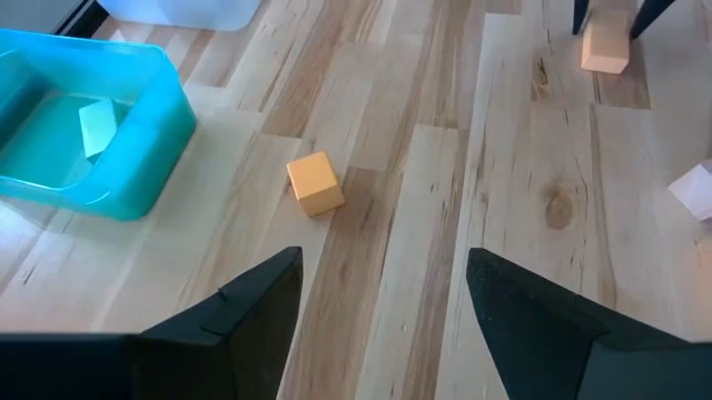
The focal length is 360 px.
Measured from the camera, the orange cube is 243 mm away.
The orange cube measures 30 mm across.
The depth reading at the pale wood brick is 291 mm.
